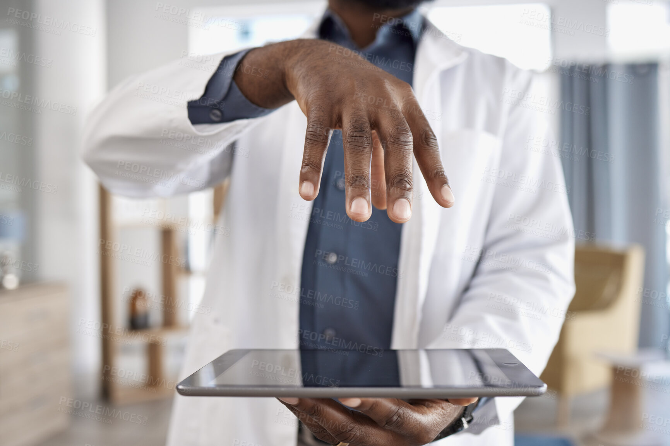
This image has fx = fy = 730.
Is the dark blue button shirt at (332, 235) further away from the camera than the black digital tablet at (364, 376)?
yes

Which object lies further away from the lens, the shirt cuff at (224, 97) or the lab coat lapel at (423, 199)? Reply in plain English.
The lab coat lapel is more distant.

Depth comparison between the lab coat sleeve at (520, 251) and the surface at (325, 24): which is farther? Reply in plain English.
Farther: the surface at (325, 24)

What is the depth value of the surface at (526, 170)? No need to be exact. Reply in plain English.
Estimated at 0.74 m.

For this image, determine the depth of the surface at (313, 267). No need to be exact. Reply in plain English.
0.76 m or so.

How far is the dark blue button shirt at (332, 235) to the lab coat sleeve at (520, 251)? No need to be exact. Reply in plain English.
Around 0.19 m.

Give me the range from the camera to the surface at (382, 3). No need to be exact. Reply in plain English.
Somewhere near 0.76 m.

